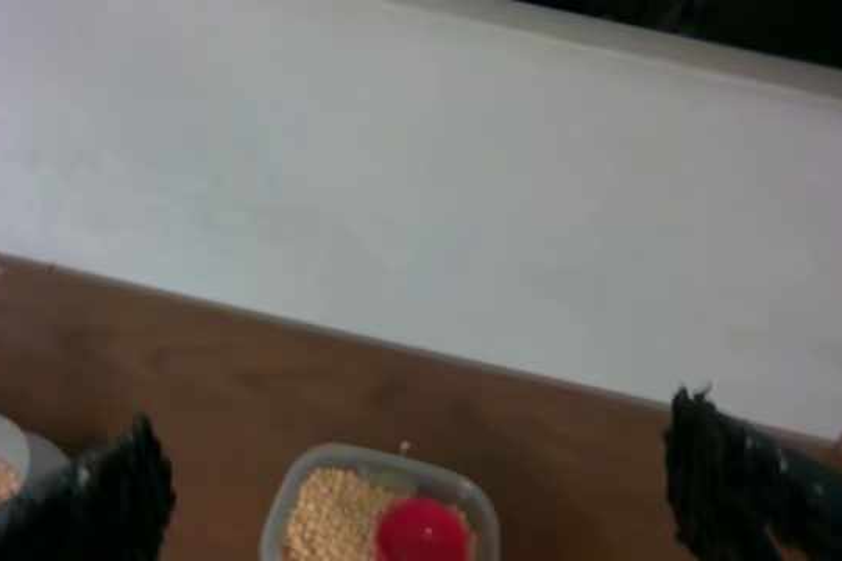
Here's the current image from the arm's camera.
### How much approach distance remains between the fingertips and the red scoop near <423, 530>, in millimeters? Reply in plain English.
The fingertips would draw level with the red scoop near <423, 530> after a forward move of 189mm.

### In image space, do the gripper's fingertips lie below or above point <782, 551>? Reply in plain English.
The gripper's fingertips appear above point <782, 551> in the photo.

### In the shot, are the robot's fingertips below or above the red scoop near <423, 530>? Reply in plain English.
In the shot, the robot's fingertips are above the red scoop near <423, 530>.

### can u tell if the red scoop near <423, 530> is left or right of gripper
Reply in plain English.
The lateral correction needed for the red scoop near <423, 530> is to the right.

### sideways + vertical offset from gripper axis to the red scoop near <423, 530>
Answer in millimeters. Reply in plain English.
The alignment correction needed for the red scoop near <423, 530> in the end effector's frame is 14mm right and 253mm down.

